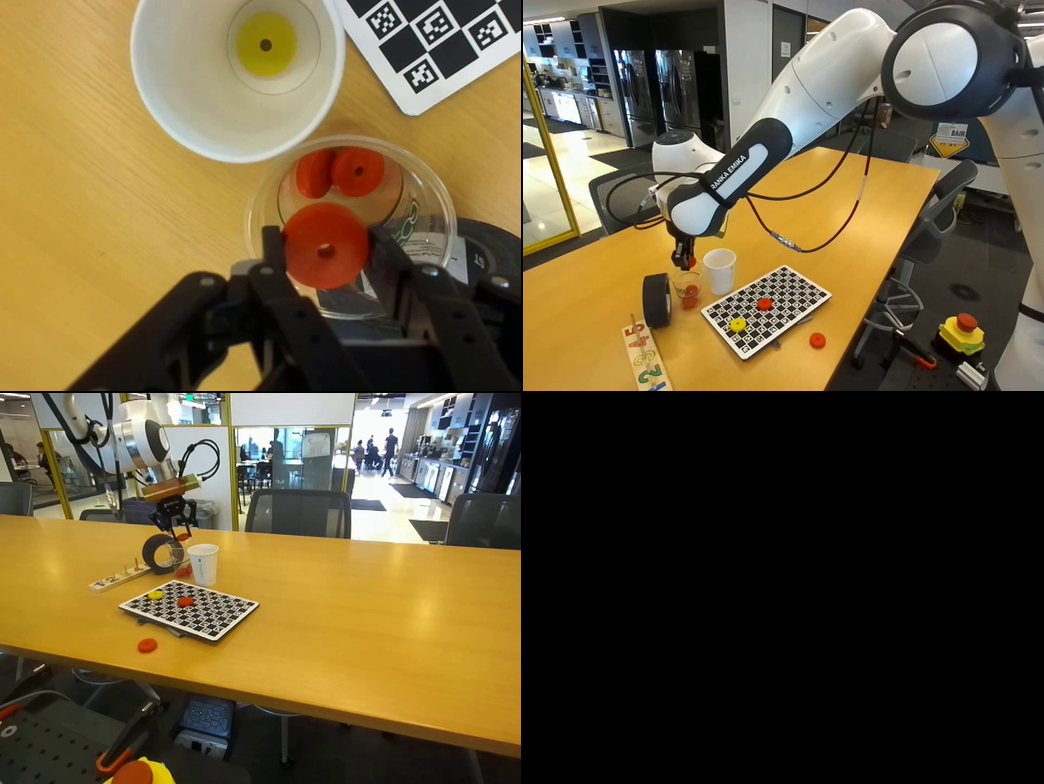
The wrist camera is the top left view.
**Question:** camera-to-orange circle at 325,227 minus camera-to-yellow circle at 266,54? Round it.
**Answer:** about -4 in

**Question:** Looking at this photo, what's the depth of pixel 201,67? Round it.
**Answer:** about 9 in

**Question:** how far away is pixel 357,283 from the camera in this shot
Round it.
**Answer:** about 9 in

